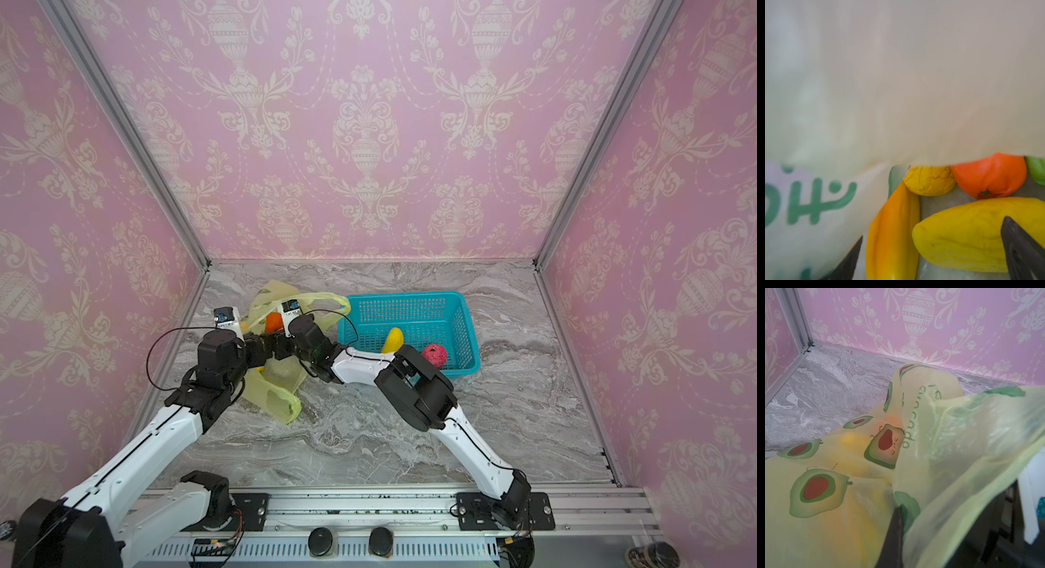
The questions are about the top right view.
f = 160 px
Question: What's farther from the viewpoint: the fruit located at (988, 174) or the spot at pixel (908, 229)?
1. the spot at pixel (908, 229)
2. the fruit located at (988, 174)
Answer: 1. the spot at pixel (908, 229)

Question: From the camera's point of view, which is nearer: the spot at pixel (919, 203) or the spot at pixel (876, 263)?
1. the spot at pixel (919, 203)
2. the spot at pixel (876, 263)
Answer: 2. the spot at pixel (876, 263)

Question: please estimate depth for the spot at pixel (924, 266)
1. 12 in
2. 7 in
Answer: 2. 7 in

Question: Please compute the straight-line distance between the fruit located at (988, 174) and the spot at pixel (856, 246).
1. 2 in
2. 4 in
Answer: 2. 4 in

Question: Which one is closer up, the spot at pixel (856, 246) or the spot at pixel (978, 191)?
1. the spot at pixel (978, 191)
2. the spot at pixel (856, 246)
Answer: 2. the spot at pixel (856, 246)

